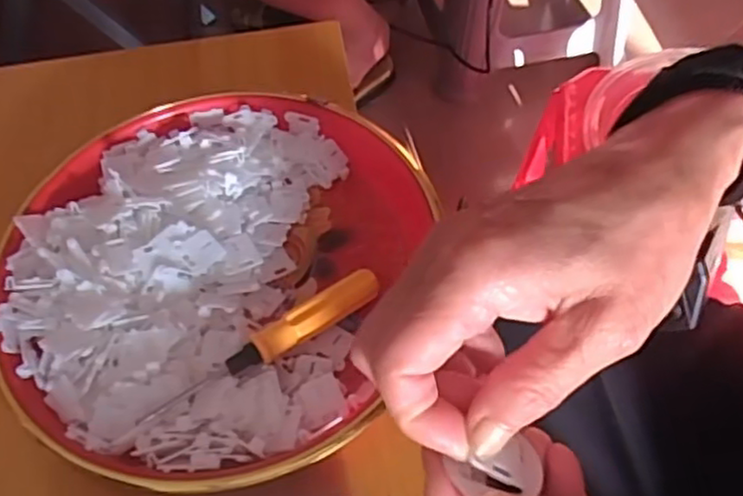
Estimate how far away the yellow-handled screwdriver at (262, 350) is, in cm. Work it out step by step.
Edge pixels: (113, 444), (379, 283)
Actual size across the line of sight ≈ 14.3 cm
Size in the image = √((379 - 113)² + (444 - 283)²) = 311 px
Focal length ≈ 680 px
Distance = focal length × actual size / size in the image = 680 × 14.3 / 311 = 31.3 cm
